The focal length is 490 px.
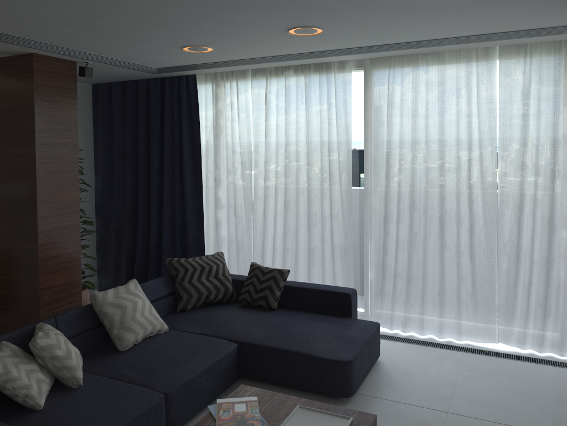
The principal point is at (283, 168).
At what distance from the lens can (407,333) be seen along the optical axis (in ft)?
14.8

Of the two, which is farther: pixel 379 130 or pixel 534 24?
pixel 379 130

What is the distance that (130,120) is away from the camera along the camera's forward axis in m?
5.80

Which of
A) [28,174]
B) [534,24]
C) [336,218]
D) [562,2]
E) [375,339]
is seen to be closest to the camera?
[562,2]

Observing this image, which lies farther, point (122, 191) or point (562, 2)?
point (122, 191)

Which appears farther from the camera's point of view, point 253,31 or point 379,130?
point 379,130

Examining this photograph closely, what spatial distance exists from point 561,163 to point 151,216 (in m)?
4.18

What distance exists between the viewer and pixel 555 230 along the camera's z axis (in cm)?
396

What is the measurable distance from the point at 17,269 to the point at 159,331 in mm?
1581

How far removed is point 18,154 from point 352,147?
10.0 ft

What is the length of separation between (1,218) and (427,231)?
3837 millimetres

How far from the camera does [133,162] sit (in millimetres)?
5828

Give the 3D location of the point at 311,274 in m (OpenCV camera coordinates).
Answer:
(0.28, 1.06, 4.94)

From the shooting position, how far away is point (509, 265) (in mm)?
4150

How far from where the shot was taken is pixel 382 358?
4.01m

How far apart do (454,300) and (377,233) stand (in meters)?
0.89

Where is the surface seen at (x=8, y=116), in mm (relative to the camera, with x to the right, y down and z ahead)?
(-2422, -467, 4309)

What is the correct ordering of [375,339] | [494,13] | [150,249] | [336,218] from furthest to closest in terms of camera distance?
[150,249] → [336,218] → [375,339] → [494,13]

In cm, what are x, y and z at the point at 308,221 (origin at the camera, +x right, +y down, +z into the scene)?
(25, 52, 491)

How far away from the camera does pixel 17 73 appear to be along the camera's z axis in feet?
13.9

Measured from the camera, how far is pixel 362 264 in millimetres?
4844

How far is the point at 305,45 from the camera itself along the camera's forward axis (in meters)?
3.98

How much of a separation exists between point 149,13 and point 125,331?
216 centimetres
